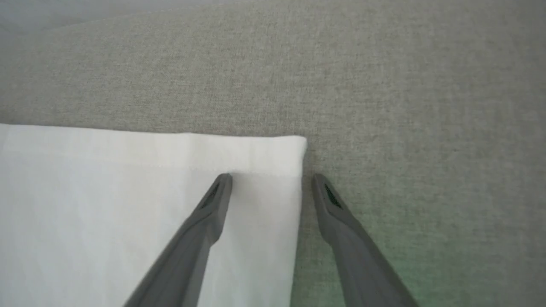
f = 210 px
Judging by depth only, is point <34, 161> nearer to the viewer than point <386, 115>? nope
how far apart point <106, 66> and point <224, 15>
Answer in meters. approx. 0.096 meters
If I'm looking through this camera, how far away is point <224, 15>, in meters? approx. 0.147 meters
